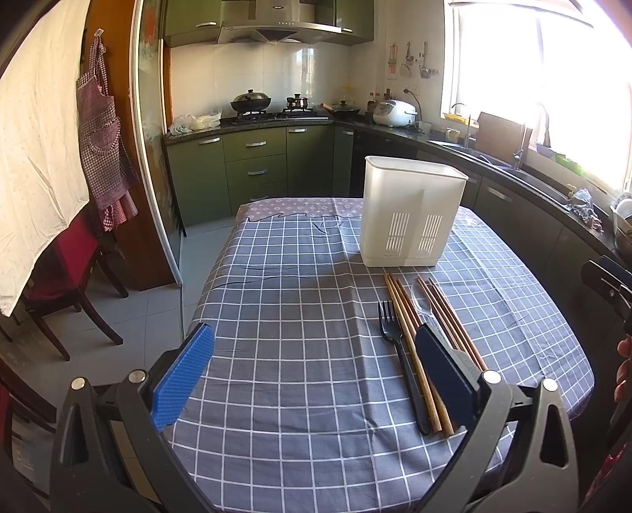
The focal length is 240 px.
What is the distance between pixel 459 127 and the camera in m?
1.255

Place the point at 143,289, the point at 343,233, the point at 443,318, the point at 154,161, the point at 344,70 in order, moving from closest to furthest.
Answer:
the point at 443,318
the point at 343,233
the point at 154,161
the point at 143,289
the point at 344,70

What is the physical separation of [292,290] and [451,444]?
27.1 centimetres

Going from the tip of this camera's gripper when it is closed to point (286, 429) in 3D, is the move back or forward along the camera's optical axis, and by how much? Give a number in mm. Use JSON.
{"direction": "forward", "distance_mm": 48}

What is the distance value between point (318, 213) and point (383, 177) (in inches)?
9.63

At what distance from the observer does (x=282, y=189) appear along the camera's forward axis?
1872 millimetres

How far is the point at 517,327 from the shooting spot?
0.829ft

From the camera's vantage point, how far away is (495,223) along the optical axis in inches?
30.76

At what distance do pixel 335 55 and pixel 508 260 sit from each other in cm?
245.0

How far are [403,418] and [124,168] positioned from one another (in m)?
1.293

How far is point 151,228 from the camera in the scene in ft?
3.474

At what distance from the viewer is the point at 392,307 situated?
301mm

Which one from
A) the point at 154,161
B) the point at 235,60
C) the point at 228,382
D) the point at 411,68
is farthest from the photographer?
the point at 235,60

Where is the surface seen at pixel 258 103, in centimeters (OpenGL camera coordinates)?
(-42.3, 117.4, -153.1)

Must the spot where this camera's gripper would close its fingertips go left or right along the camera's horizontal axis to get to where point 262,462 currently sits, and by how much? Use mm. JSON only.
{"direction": "left", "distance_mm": 44}

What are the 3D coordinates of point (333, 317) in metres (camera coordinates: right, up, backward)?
(0.024, -0.072, -0.289)

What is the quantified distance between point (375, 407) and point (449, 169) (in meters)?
0.336

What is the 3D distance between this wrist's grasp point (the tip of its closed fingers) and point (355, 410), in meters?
0.132

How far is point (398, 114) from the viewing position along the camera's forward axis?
1426mm

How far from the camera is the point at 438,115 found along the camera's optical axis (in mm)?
1379

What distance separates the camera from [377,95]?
1.734 metres

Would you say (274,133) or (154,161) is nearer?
(154,161)

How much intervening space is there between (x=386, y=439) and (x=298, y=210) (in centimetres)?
45.2

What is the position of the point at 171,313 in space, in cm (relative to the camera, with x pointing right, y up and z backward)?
(-77.6, -29.7, -113.9)

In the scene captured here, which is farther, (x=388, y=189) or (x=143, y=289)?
(x=143, y=289)

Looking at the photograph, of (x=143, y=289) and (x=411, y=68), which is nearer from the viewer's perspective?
(x=143, y=289)

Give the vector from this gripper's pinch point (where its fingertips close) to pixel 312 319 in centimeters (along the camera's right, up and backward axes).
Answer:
(-0.2, -3.9, -15.6)
